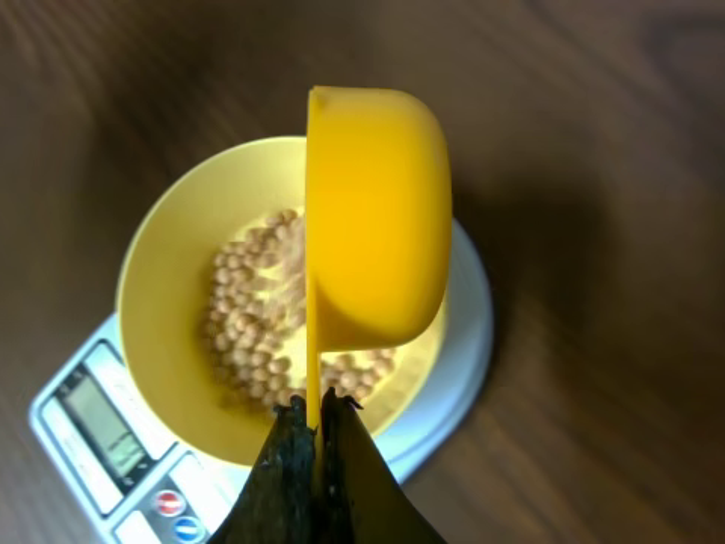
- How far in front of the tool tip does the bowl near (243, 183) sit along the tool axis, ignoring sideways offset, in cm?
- 12.8 centimetres.
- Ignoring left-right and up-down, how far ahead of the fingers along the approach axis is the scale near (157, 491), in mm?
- 90 millimetres.
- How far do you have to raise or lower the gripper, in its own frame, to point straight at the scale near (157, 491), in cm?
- Down by 11.5 centimetres.
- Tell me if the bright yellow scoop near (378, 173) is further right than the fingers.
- Yes.
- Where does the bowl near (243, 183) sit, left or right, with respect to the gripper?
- Left.
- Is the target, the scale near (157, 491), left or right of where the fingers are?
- Left.
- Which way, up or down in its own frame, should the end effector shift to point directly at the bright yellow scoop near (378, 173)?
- Up.
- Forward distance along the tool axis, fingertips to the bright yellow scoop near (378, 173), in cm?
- 2.2 centimetres.
